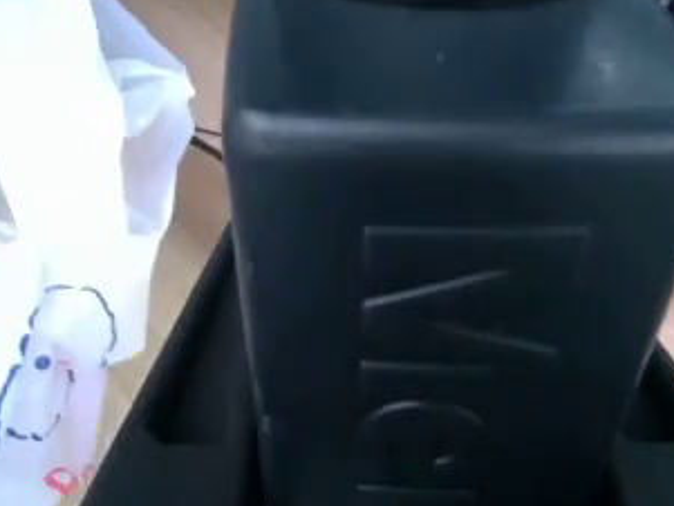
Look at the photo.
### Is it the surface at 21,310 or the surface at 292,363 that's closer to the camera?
Of the surface at 21,310 and the surface at 292,363, the shallower in depth is the surface at 292,363.

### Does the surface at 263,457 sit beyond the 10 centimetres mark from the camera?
no

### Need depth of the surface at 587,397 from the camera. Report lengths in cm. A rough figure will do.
Along the camera's viewing axis, the surface at 587,397 is 6 centimetres out.

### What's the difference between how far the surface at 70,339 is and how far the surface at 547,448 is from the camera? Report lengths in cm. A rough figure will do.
Subtracting the depth of the surface at 547,448 from that of the surface at 70,339 gives 18 centimetres.

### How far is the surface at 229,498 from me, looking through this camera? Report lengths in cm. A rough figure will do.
The distance from the camera to the surface at 229,498 is 7 centimetres.

